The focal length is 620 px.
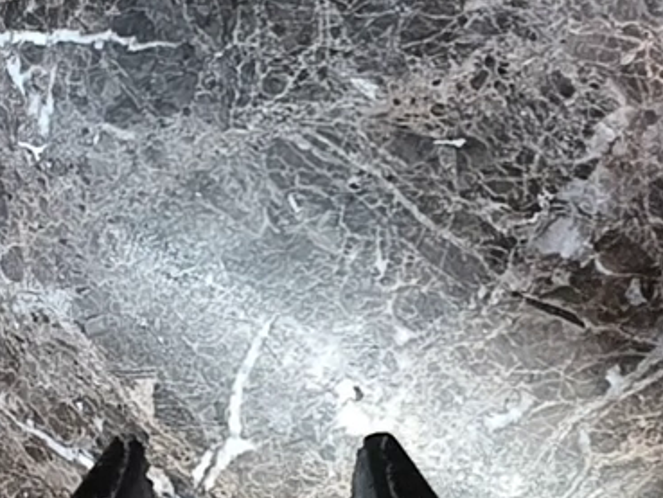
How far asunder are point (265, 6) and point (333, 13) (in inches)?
0.94

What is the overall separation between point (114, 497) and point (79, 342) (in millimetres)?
165

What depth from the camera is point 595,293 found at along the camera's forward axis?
0.152 m

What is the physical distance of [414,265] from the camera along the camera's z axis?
0.171 metres

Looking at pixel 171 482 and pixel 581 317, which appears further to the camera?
pixel 171 482

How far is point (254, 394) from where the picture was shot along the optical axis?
0.640ft

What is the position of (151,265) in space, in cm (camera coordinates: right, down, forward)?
(-6.2, 0.6, 20.7)

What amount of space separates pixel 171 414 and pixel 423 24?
15.4 centimetres

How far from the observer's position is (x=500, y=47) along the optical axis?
155mm

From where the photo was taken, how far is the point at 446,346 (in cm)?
17.0

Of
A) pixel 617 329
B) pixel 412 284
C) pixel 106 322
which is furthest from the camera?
pixel 106 322

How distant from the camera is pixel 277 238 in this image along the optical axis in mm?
187

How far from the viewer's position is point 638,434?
15.0cm

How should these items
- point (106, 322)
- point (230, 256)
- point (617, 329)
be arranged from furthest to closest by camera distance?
point (106, 322)
point (230, 256)
point (617, 329)

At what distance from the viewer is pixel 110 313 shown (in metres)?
0.217

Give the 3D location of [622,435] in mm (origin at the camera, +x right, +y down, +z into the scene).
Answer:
(80, 52, 152)

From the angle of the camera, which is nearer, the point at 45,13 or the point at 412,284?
the point at 412,284

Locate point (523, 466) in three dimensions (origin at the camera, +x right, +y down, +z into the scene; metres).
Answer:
(0.055, 0.062, 0.163)

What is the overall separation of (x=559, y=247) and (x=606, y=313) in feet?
0.071

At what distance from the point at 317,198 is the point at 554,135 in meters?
0.070

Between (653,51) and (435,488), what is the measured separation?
5.31 inches

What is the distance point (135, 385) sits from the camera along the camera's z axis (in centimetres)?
21.5

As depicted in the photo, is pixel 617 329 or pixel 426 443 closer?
pixel 617 329
